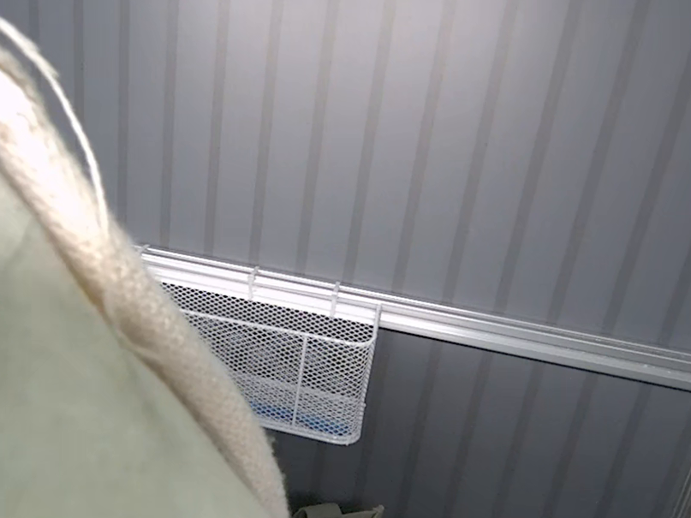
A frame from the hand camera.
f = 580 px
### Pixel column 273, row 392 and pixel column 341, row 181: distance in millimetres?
226 millimeters

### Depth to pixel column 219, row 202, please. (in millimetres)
660 millimeters

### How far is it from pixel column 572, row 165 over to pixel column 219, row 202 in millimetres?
375 millimeters

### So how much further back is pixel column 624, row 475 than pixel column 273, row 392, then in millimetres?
91 millimeters

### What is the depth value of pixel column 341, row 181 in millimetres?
642 millimeters

